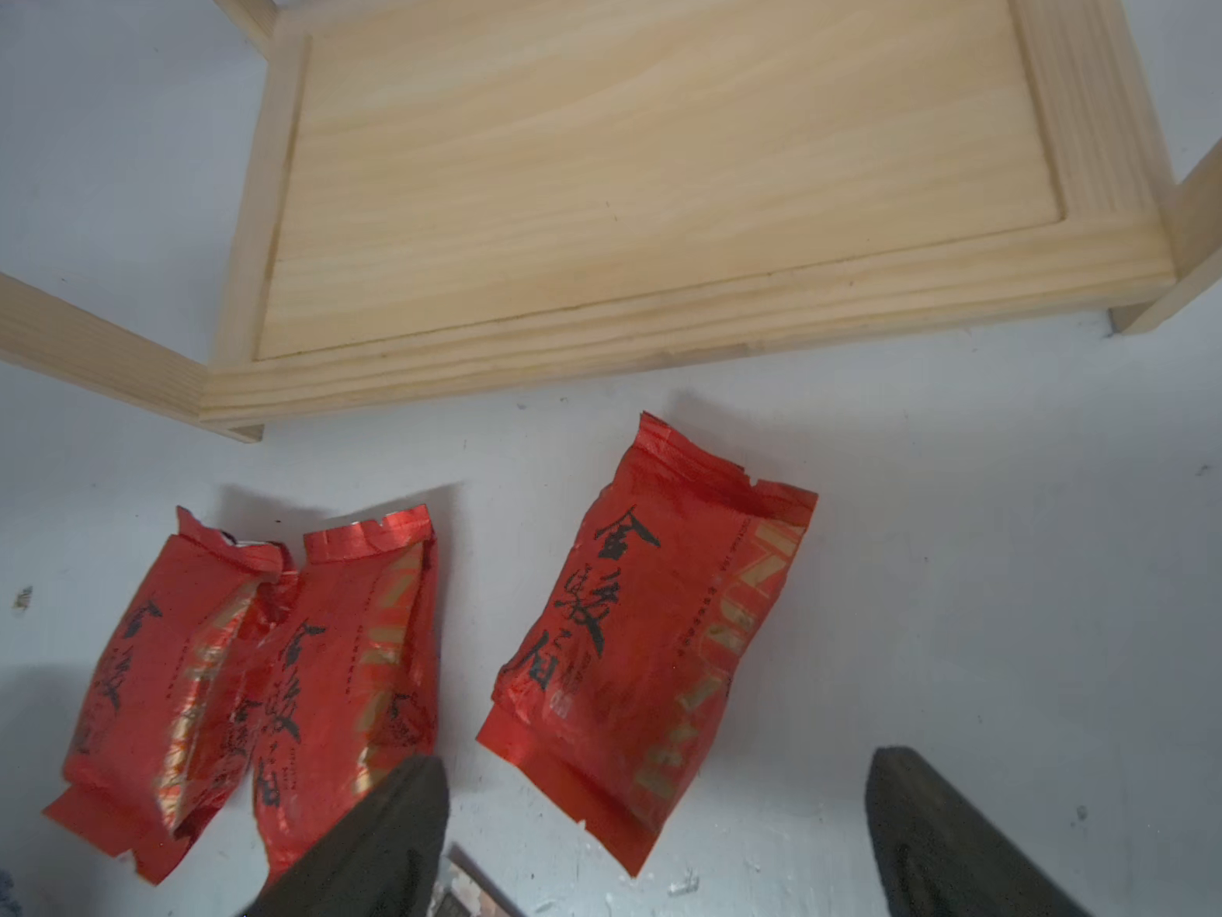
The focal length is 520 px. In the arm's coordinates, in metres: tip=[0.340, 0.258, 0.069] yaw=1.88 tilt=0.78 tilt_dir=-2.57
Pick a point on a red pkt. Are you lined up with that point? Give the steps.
Red pkt: at (614, 682)
Going straight down, the gripper lands at: (650, 738)
Offset right in the image ≈ -0.008 m
Offset up in the image ≈ 0.011 m
Image right, in the arm's axes = (cos(yaw), sin(yaw)) = (cos(1.88), sin(1.88)) = (-0.304, 0.953)
Image up, in the arm's axes = (-sin(yaw), cos(yaw)) = (-0.953, -0.304)
Move = offset right · image right + offset up · image up = -0.008 · (-0.304, 0.953) + 0.011 · (-0.953, -0.304) = (-0.008, -0.011) m
New position = tip + move = (0.340, 0.258) + (-0.008, -0.011) = (0.332, 0.247) m
Length of the move = √((-0.008)² + (-0.011)²) = 0.014 m
Lined up (within 0.02 m)? 0.014 < 0.02, so yes
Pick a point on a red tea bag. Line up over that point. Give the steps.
Red tea bag: at (350, 698)
Going straight down, the gripper lands at: (650, 738)
Offset right in the image ≈ -0.085 m
Offset up in the image ≈ 0.005 m
Image right, in the arm's axes = (cos(yaw), sin(yaw)) = (cos(1.88), sin(1.88)) = (-0.304, 0.953)
Image up, in the arm's axes = (-sin(yaw), cos(yaw)) = (-0.953, -0.304)
Move = offset right · image right + offset up · image up = -0.085 · (-0.304, 0.953) + 0.005 · (-0.953, -0.304) = (0.021, -0.083) m
New position = tip + move = (0.340, 0.258) + (0.021, -0.083) = (0.361, 0.175) m
Length of the move = √(0.021² + (-0.083)²) = 0.086 m
Lined up before the move (within 0.02 m)? 0.086 ≥ 0.02, so no
